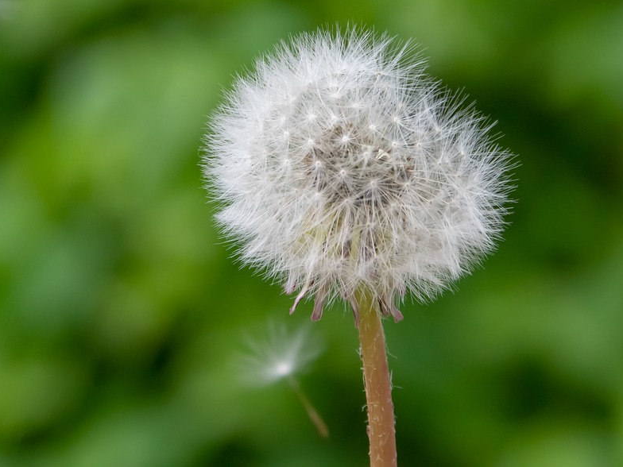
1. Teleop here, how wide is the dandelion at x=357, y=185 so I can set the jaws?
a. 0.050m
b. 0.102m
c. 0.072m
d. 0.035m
d
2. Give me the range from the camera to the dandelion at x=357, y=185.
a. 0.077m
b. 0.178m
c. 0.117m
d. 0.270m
b
